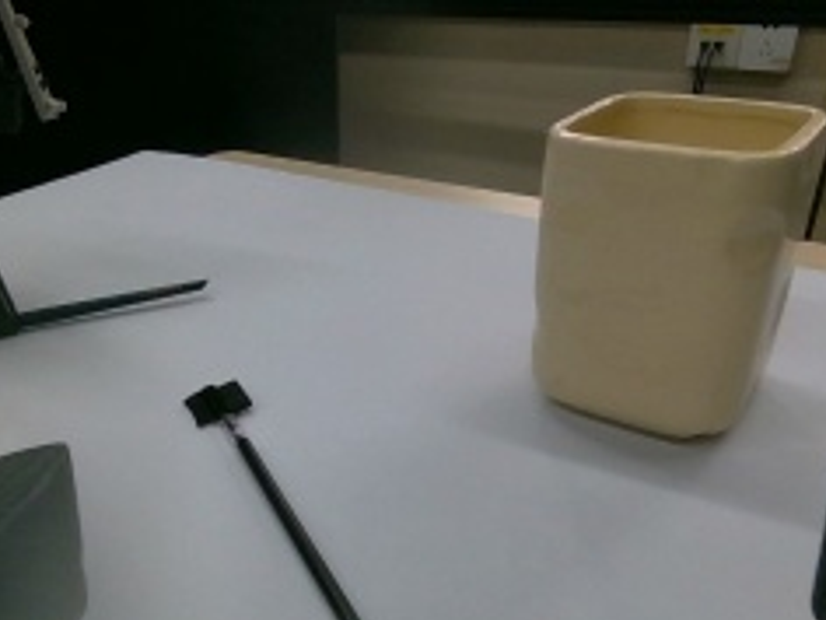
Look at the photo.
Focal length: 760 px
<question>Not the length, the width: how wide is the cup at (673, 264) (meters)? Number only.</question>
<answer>0.09</answer>
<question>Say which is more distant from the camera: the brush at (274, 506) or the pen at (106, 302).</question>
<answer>pen</answer>
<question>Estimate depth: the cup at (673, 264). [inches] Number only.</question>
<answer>10</answer>
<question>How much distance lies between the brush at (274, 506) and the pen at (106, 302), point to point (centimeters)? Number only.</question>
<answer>21</answer>
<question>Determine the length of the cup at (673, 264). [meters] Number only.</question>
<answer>0.13</answer>
